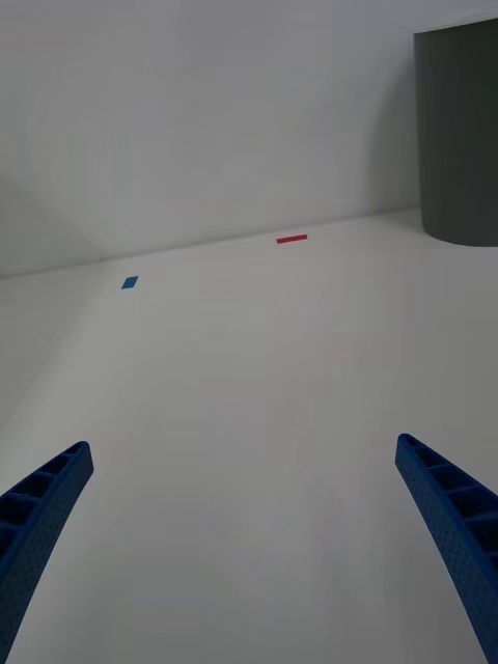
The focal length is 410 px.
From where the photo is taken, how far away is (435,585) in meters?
0.20

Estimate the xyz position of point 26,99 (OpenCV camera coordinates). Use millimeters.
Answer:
(-292, -310, 533)

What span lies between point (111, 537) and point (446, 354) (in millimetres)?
291

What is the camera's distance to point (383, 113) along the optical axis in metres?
0.55

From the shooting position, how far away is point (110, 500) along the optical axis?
0.916 feet

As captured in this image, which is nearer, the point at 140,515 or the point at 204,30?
the point at 140,515

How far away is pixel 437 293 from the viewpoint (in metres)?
0.42

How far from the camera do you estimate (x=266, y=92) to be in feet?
1.75

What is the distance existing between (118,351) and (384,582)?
1.090 ft

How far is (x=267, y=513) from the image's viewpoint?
9.86 inches

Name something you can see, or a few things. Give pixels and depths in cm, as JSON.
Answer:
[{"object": "gray bin", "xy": [461, 136], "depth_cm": 43.5}]

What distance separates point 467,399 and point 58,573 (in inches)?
11.60

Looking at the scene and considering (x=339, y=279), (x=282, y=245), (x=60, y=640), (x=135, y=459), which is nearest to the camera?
(x=60, y=640)

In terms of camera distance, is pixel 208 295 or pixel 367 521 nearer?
pixel 367 521

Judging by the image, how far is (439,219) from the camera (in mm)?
511

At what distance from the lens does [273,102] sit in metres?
0.54

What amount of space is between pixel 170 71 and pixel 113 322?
0.33m

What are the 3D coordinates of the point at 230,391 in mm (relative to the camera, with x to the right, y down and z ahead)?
(-15, 50, 352)
